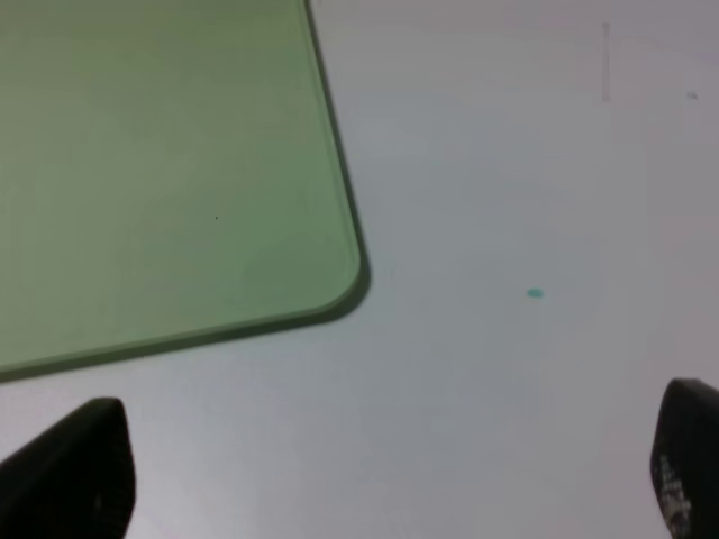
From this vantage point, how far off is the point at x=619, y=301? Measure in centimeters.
39.6 cm.
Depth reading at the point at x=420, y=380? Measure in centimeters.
37.6 cm.
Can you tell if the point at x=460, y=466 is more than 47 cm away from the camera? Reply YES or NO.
NO.
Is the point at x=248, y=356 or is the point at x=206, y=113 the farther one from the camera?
The point at x=206, y=113.
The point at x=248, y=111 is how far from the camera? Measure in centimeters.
48.7 cm.
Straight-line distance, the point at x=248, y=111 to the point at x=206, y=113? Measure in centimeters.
3.0 cm.
